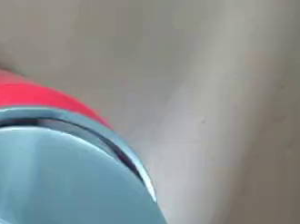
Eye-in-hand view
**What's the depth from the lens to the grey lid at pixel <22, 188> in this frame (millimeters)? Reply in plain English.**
From where the picture was taken, the grey lid at pixel <22, 188> is about 151 millimeters away.

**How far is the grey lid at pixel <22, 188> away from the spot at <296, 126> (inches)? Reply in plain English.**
Going straight from the grey lid at pixel <22, 188> to the spot at <296, 126> covers 20.9 inches.

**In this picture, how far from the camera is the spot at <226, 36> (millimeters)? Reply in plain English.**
In this image, the depth of the spot at <226, 36> is roughly 491 millimeters.

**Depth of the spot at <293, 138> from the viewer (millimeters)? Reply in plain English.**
Seen from the camera, the spot at <293, 138> lies at a depth of 599 millimeters.

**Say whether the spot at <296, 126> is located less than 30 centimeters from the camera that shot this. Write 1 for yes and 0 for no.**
0

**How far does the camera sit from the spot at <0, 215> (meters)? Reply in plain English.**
Looking through the camera, the spot at <0, 215> is about 0.148 meters away.

